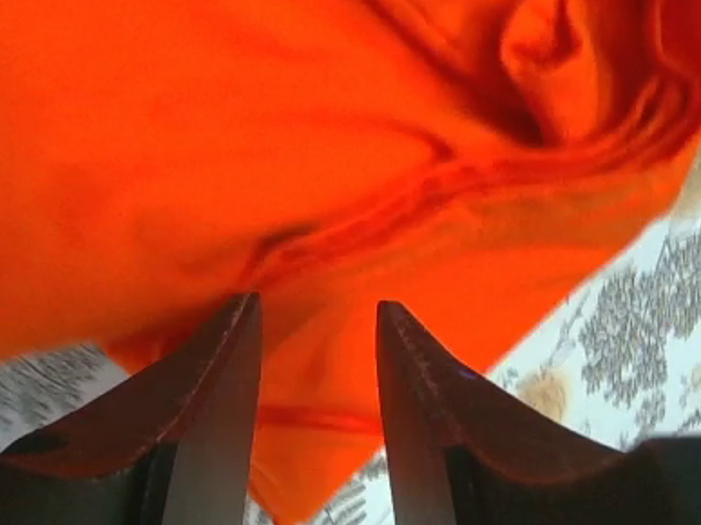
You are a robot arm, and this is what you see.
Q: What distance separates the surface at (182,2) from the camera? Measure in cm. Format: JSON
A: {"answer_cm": 14.3}
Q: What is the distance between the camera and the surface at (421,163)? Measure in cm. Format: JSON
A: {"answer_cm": 16.8}
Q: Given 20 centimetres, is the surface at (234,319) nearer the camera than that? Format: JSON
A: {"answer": true}
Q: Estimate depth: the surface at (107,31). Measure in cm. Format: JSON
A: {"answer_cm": 13.7}
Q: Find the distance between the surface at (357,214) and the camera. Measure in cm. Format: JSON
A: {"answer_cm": 16.2}
